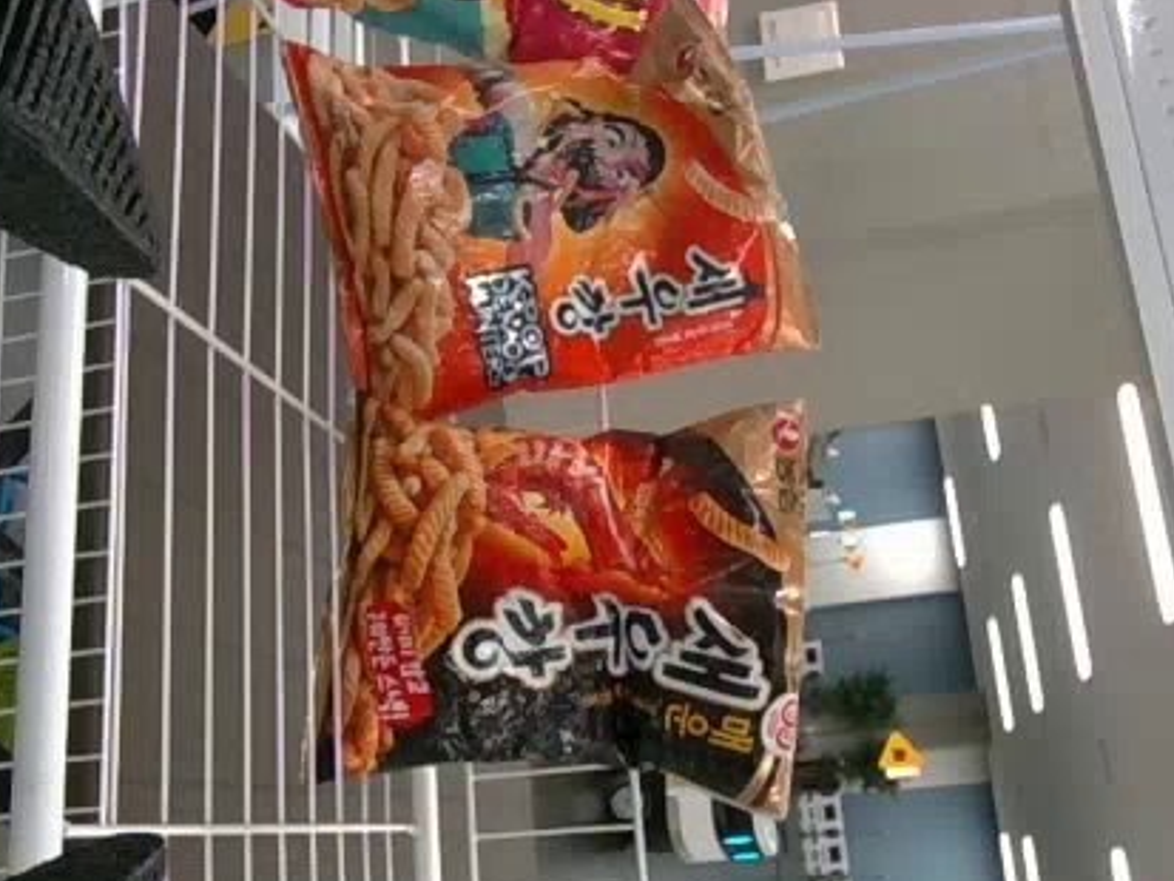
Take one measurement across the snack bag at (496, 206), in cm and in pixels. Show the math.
Actual size ≈ 19.5 cm
Opposite edges: (331, 237), (764, 157)
Apparent size = √((764 − 331)² + (237 − 157)²) = 440 px
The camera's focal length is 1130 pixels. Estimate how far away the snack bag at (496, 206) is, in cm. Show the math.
Depth = focal length × actual size / apparent size = 1130 × 19.5 / 440 = 50.1 cm
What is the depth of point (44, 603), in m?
0.284
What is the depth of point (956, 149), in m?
1.650
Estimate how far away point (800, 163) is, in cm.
170.6
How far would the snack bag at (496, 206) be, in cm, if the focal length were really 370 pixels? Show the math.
Depth = focal length × actual size / apparent size = 370 × 19.5 / 440 = 16.4 cm
